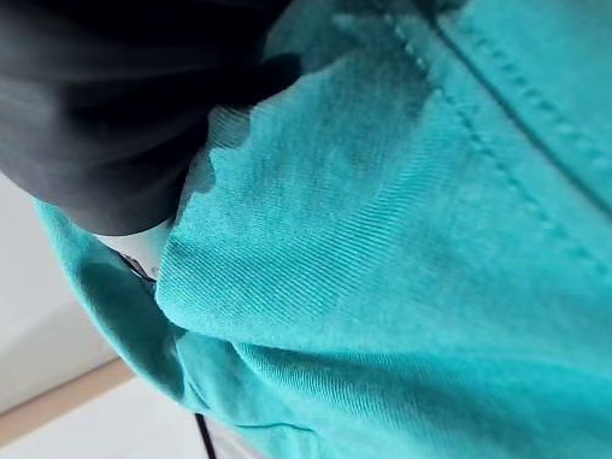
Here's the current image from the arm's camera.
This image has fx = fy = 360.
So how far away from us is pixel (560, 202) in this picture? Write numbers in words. five centimetres
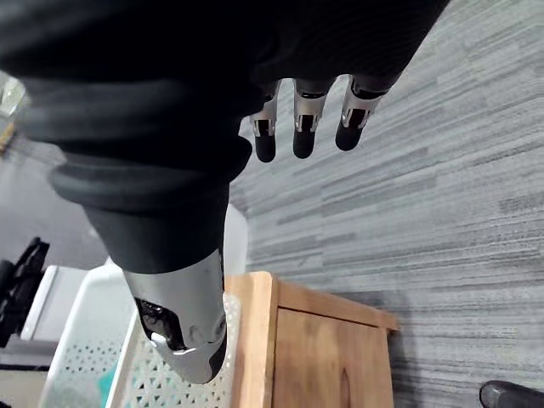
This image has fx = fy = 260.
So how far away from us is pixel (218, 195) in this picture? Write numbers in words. seven centimetres
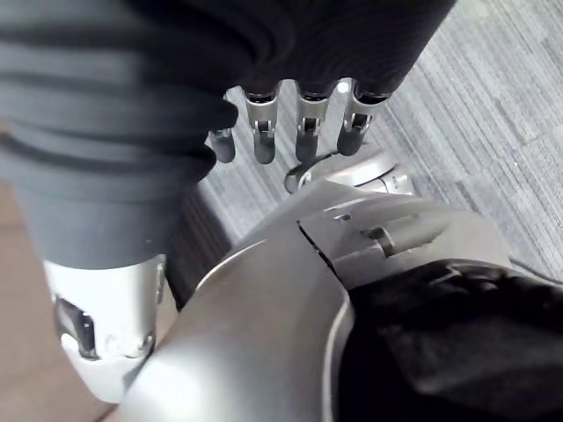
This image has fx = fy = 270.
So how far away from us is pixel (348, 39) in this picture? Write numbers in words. seven centimetres
